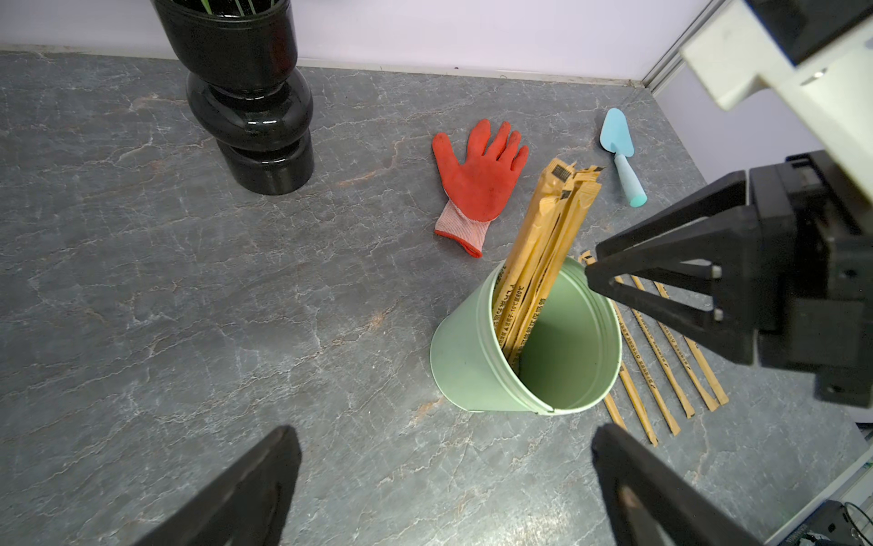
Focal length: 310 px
Operator: Would the camera flash's light be weaker by the time it reached the red glove at <477, 183> than at the mint-green cup at <586, 359>?
Robot: yes
Operator: From the camera's perspective, should a hand pushing the mint-green cup at <586, 359> sideways toward the gripper start on its left or right side?
Robot: right
Operator: Suppose a leash fixed at the camera lets a toy go as far as the red glove at <477, 183> at most. Could the toy get to the mint-green cup at <586, 359>?
Robot: yes
